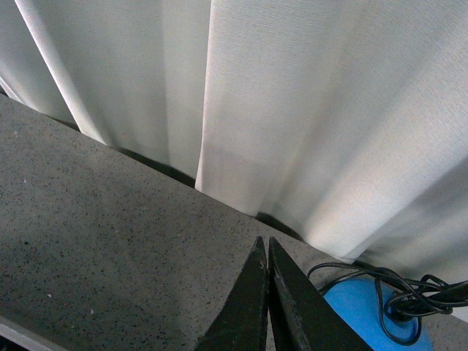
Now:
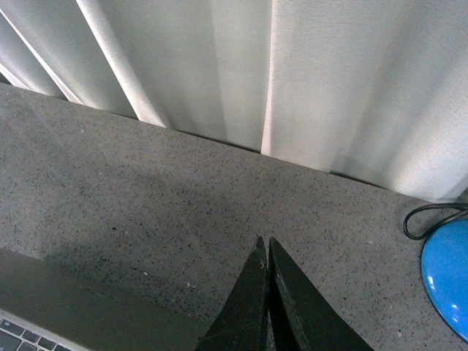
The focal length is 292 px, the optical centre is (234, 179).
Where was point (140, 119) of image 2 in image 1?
[81, 131]
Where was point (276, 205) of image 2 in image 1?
[196, 241]
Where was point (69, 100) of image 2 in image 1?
[9, 96]
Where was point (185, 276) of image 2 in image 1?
[90, 303]
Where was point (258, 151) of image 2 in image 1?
[192, 185]
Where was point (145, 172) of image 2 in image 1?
[74, 188]
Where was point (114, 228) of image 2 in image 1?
[26, 243]
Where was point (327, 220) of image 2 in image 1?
[241, 263]
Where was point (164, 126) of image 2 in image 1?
[104, 143]
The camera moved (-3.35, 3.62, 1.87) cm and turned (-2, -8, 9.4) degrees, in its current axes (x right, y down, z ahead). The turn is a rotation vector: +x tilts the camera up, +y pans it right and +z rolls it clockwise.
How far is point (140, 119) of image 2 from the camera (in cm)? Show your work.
Same point in image 1: (81, 131)
Lens distortion: small
Without the rotation = (81, 131) rotated by (2, 8, -9.4) degrees = (123, 145)
Disparity in y = 145 - 119 = 26 px
Pixels from centre = 145 - 179 = -34 px
Depth = (focal length * move down - pixels from centre * move ahead) / disparity = (292 * 3.62 - (-34) * 1.87) / 26 = (1057.04 - (-63.58)) / 26 = 1120.62 / 26 = 43.1 cm
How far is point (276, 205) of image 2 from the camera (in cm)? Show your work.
Same point in image 1: (196, 241)
Lens distortion: small
Without the rotation = (196, 241) rotated by (2, 8, -9.4) degrees = (247, 232)
Disparity in x = 247 - 276 = -29 px
Pixels from centre = 247 - 234 = 13 px
Depth = (focal length * move right - pixels from centre * move ahead) / disparity = (292 * (-3.35) - 13 * 1.87) / (-29) = (-978.2 - 24.31) / (-29) = -1002.51 / (-29) = 34.6 cm
